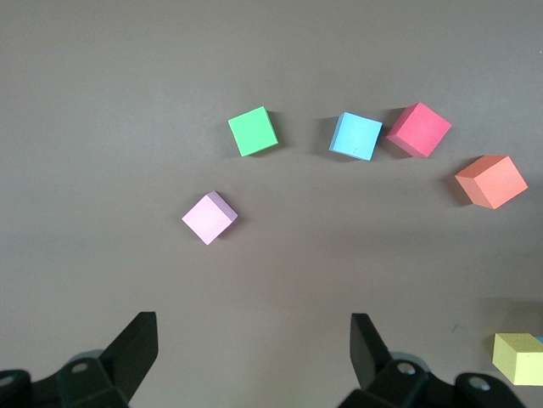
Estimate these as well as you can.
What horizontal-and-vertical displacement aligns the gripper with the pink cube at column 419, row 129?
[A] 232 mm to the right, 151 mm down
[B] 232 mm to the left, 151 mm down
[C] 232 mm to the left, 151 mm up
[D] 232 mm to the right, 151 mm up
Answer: D
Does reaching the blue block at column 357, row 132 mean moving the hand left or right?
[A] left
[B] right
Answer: B
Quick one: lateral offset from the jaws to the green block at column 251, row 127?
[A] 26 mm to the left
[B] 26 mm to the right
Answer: A
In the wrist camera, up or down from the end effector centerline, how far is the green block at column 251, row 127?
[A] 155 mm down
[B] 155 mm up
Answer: B
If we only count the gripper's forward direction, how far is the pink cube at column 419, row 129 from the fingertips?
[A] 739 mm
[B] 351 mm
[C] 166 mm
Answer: B
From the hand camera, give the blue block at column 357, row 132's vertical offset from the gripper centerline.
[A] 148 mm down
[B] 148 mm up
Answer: B
